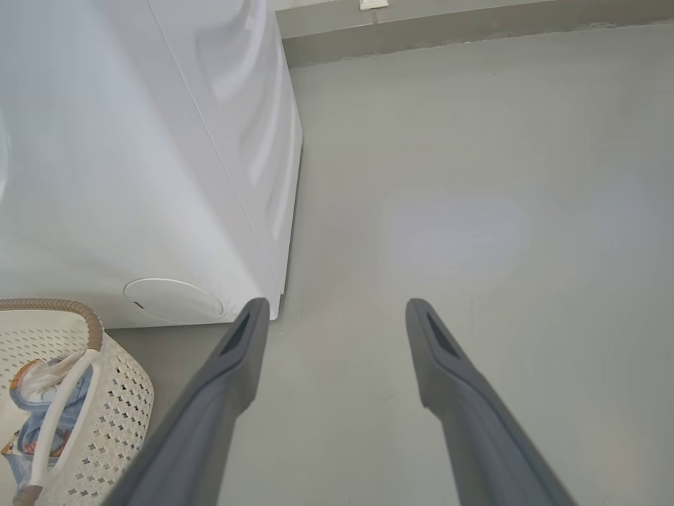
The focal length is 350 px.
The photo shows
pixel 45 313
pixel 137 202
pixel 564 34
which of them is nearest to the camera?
pixel 137 202

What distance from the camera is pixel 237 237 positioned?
0.32 m

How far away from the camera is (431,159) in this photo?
1.981 feet

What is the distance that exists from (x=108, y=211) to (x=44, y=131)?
7.4 cm

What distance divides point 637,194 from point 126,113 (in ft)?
2.05

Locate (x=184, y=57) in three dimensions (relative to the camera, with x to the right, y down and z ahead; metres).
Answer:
(-0.107, -0.138, 0.237)

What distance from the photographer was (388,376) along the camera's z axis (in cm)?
38.4

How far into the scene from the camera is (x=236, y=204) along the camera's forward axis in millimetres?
319

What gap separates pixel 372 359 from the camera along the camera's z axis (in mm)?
397

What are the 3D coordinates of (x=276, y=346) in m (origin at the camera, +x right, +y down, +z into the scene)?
(-0.074, 0.115, 0.424)

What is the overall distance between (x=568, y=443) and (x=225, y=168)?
402 mm

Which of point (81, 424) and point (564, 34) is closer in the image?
point (81, 424)

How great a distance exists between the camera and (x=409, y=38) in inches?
32.35

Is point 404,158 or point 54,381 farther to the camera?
point 404,158

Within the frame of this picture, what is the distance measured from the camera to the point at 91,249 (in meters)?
0.31

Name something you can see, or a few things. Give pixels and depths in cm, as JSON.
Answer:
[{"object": "round cap", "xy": [172, 300], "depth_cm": 38.2}]

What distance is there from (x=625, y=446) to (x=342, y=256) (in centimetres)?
36.1

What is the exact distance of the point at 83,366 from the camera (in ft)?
0.92
